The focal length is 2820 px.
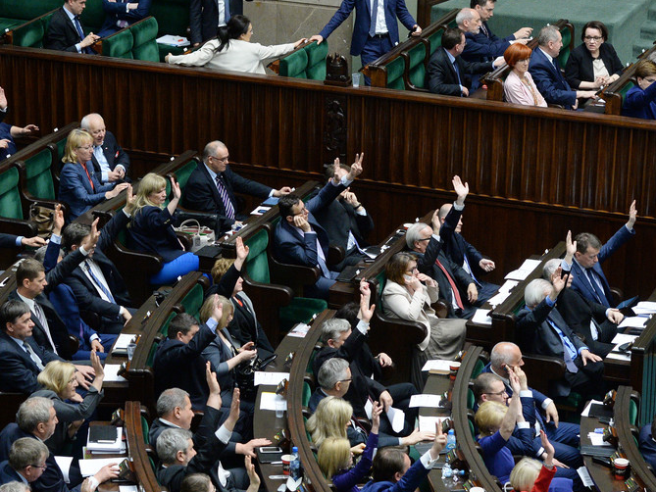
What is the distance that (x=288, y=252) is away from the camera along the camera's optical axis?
17202mm

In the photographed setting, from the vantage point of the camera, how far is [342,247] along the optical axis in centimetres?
1826

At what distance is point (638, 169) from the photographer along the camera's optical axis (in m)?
18.2

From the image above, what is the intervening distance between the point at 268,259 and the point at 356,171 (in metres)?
1.50

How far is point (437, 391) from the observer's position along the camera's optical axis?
48.5ft

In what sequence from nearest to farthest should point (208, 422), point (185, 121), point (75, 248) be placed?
point (208, 422), point (75, 248), point (185, 121)

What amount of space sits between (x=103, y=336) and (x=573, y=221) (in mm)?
4151

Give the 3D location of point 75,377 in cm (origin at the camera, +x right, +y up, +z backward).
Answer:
(-119, -62, -1320)

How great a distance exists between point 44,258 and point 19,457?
4.86m

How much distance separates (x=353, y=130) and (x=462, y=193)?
1912 millimetres

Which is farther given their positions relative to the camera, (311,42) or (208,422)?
(311,42)

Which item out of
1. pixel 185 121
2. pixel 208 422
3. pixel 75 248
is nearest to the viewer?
pixel 208 422

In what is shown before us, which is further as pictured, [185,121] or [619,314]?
[185,121]

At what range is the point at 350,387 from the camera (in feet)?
47.6

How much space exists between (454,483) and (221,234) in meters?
5.55

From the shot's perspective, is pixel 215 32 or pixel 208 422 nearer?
pixel 208 422

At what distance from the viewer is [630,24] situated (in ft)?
78.6

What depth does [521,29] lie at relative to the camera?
21.2m

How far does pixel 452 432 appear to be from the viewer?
541 inches

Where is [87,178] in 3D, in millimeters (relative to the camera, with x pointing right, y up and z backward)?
(-1578, 441, -18525)

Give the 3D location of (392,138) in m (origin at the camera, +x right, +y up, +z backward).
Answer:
(0.45, 0.74, -19.47)

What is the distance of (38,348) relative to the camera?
1435cm

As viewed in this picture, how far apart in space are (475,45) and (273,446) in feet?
27.2
